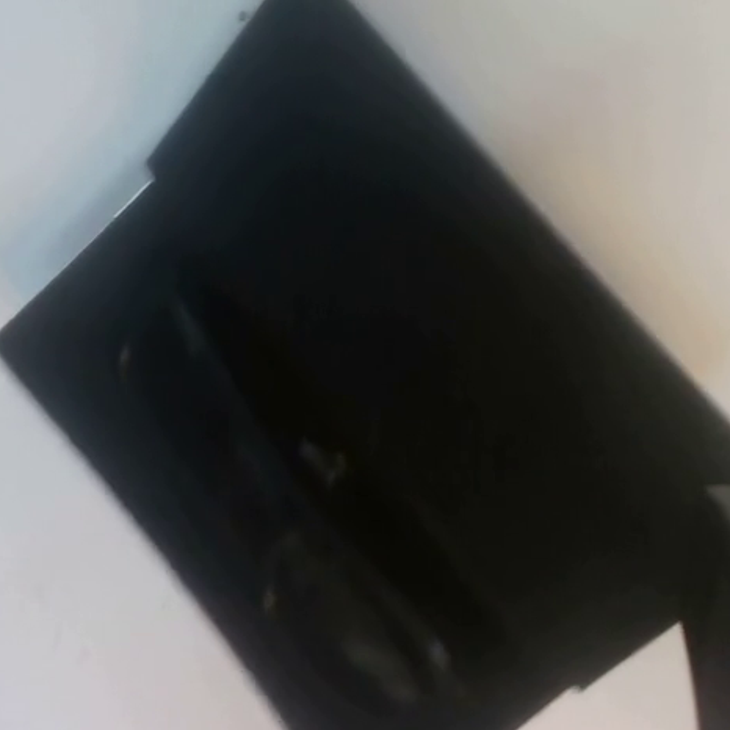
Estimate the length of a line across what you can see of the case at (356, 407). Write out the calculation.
Actual span ≈ 16.8 cm
Edges: (154, 182), (598, 676)
Span in the image = √((598 − 154)² + (676 − 182)²) = 664 px
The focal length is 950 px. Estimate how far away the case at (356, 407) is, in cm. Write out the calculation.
Distance = focal length × actual span / span in the image = 950 × 16.8 / 664 = 24.0 cm
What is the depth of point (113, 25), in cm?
30.2
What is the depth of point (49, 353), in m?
0.264
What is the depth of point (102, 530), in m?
0.290
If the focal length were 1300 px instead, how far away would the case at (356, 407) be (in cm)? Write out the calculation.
Distance = focal length × actual span / span in the image = 1300 × 16.8 / 664 = 32.9 cm
